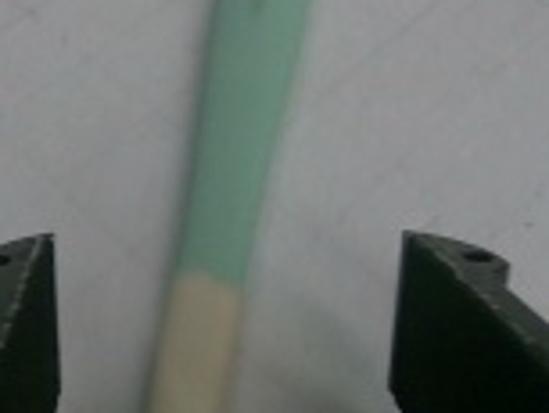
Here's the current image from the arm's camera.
What distance is the point at <235, 188> from the camera at? Give it in centimeters. Leave out the unit.

13.0

is the spatula near <231, 213> closer than 7.2cm to the camera

No.

Could you work out the distance between the spatula near <231, 213> and the point at <235, 188>? Give it in centimeters. Leave out the unit.

0.5

What is the distance between the camera and the point at <403, 1>? Give it in centimeters. Leave out the unit.

16.1

Distance of the point at <374, 206> relative to the point at <335, 109>? Give it in centimeters. Leave out the unit.

2.2

